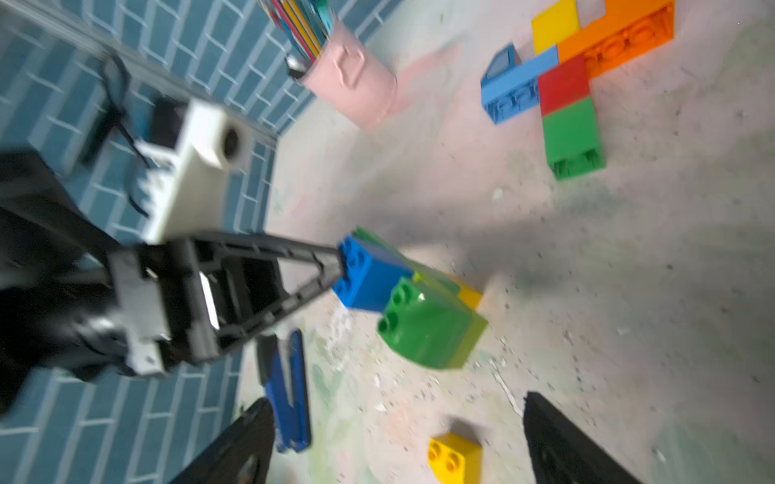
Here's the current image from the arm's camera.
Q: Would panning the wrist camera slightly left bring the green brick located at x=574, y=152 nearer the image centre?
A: no
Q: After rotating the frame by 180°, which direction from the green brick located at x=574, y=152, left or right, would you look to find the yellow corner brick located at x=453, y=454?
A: right
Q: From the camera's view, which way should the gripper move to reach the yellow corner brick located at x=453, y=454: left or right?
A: right
